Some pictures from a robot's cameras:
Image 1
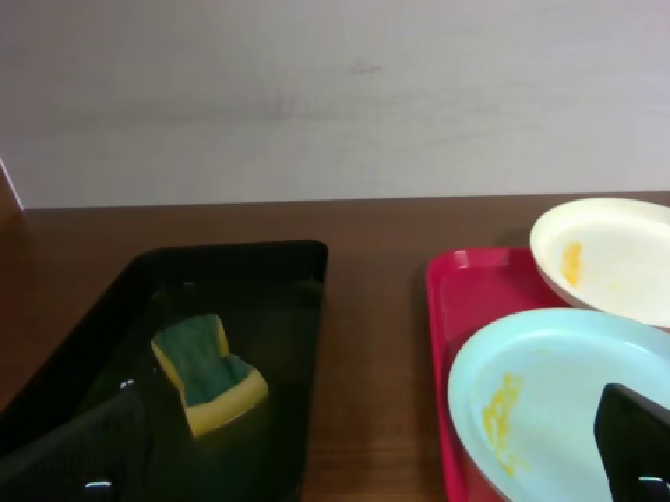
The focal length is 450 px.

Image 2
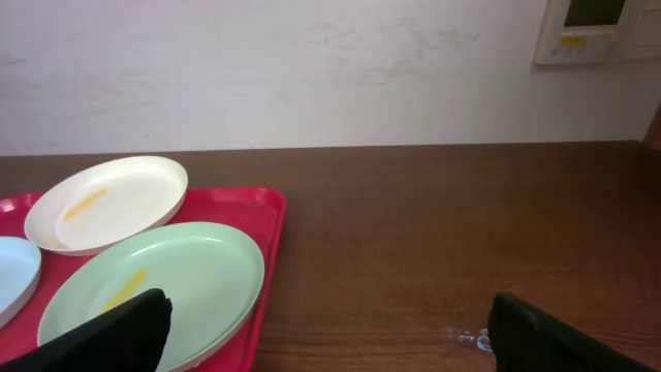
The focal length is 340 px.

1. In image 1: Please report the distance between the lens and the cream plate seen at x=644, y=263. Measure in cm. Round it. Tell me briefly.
That's 40 cm.
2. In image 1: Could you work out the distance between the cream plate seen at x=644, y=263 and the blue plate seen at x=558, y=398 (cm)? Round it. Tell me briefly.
Roughly 20 cm in a straight line.
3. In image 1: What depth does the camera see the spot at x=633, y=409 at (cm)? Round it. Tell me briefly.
I'd say 8 cm.
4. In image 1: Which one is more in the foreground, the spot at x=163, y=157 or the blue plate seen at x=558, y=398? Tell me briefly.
The blue plate seen at x=558, y=398 is the nearer one.
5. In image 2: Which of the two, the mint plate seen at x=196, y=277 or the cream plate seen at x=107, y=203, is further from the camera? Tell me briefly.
The cream plate, I'd say.
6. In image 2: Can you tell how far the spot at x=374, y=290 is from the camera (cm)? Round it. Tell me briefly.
It's 32 cm away.
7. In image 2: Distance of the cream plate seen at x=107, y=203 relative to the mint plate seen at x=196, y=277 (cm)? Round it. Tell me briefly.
Looks like 21 cm.
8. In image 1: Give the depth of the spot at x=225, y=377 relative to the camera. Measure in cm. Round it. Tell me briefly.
It's about 32 cm away.
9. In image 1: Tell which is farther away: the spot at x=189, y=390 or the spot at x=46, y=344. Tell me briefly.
The spot at x=46, y=344, I'd say.
